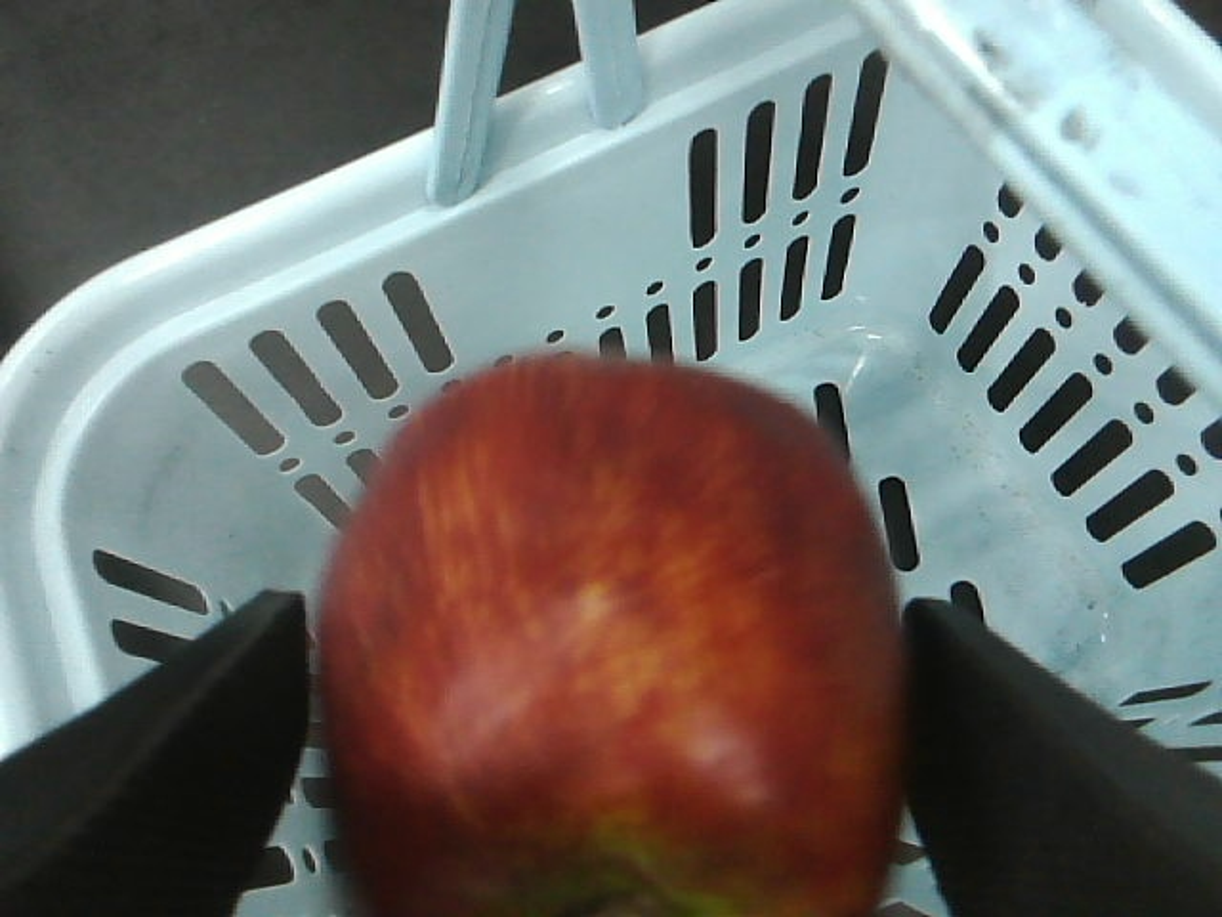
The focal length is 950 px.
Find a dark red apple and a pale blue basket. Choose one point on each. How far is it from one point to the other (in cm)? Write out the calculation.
Dark red apple: pixel (611, 648), depth: about 9.3 cm
Pale blue basket: pixel (191, 325), depth: about 19.6 cm
Gap across the image: about 9.6 cm
Depth gap = 19.6 - 9.3 = 10.3 cm
Straight-line distance = sqrt(gap across the image^2 + depth gap^2) = sqrt(9.6^2 + 10.3^2) = 14.1 cm
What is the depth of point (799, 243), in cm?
28.2
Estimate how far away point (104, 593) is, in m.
0.192
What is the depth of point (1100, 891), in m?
0.079
